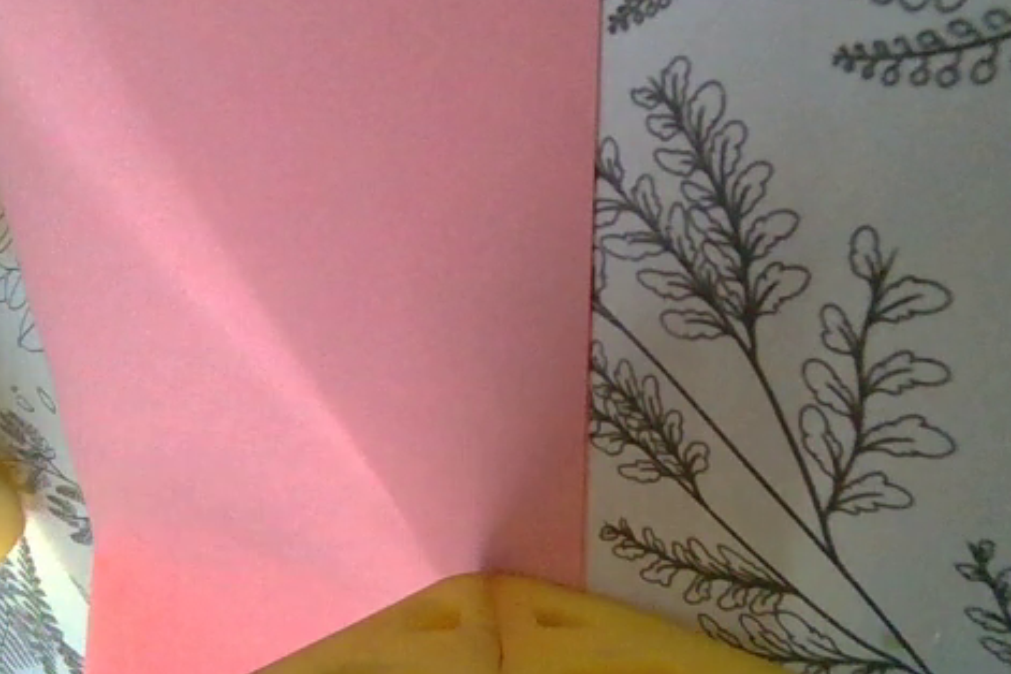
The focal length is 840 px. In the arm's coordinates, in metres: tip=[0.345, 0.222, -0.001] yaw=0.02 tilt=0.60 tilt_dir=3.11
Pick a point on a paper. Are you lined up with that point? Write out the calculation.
Paper: at (277, 168)
Going straight down, the gripper lands at: (506, 614)
Gap right in the image: about -0.027 m
Gap up in the image: about 0.048 m
Image right, in the arm's axes = (cos(yaw), sin(yaw)) = (cos(0.02), sin(0.02)) = (1.000, 0.020)
Image up, in the arm's axes = (-sin(yaw), cos(yaw)) = (-0.020, 1.000)
Move = gap right * image right + gap up * image up = -0.027 * (1.000, 0.020) + 0.048 * (-0.020, 1.000) = (-0.028, 0.047) m
Target = tip + move = (0.345, 0.222) + (-0.028, 0.047) = (0.317, 0.269) m
Distance to move = sqrt((-0.028)^2 + 0.047^2) = 0.055 m
Lined up (within 0.02 m)? 0.055 >= 0.02, so no
